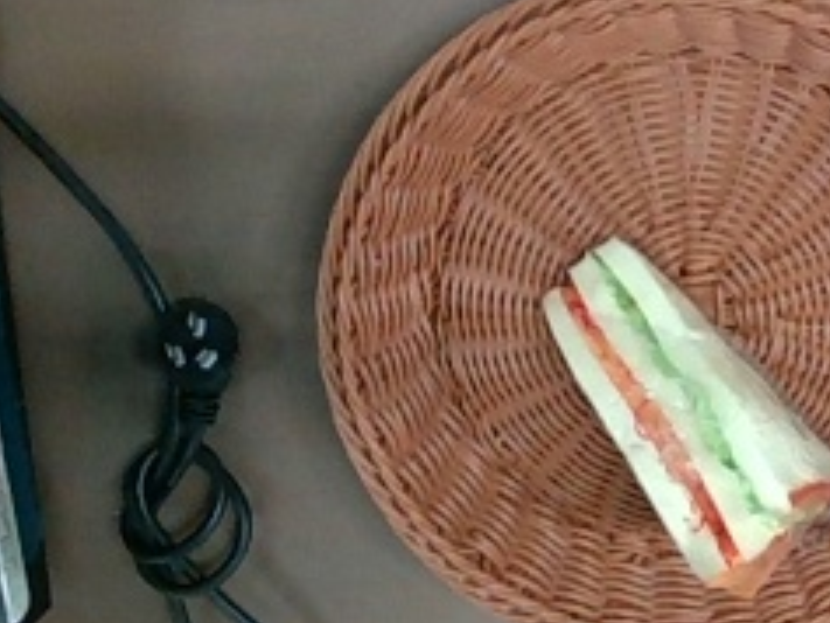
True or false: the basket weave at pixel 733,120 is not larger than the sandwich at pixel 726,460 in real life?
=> false
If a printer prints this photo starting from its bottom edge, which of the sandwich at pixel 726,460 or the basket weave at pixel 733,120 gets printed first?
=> the sandwich
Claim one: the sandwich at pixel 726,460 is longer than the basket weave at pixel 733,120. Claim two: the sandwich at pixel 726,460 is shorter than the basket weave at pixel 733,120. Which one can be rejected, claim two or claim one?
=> claim one
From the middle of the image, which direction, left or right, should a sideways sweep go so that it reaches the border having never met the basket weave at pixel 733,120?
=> left
